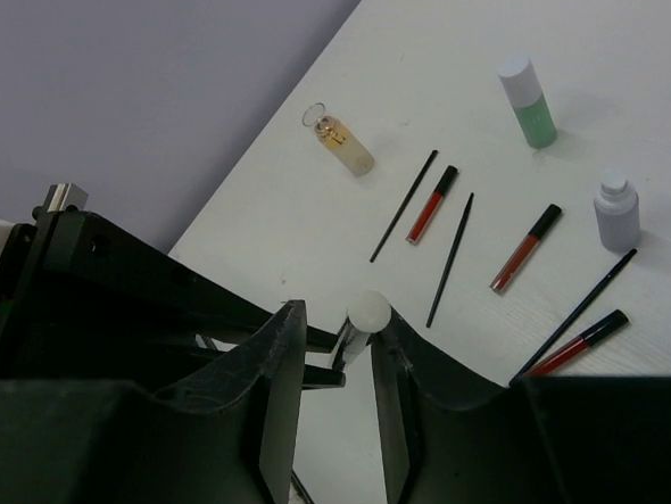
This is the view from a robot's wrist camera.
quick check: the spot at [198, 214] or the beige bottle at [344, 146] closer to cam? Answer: the beige bottle at [344, 146]
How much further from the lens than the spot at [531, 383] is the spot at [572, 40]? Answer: about 48.1 centimeters
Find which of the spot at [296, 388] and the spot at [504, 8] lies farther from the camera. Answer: the spot at [504, 8]
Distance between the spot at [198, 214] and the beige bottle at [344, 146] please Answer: about 39.8 centimeters
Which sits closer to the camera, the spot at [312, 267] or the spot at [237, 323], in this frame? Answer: the spot at [237, 323]
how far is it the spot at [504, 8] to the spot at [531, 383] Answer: about 69.1 centimeters
